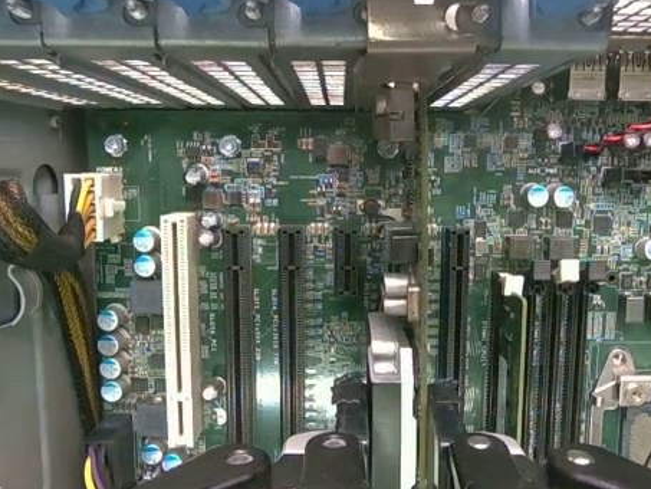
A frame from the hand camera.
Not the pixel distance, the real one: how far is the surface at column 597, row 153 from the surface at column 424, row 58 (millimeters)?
113 millimeters
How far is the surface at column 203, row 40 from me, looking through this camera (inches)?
4.0 inches
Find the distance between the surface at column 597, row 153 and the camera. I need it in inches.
7.5 inches
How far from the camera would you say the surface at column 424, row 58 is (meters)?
0.108 meters
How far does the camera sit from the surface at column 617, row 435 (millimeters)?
220 millimeters
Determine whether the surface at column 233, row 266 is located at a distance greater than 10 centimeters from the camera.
Yes
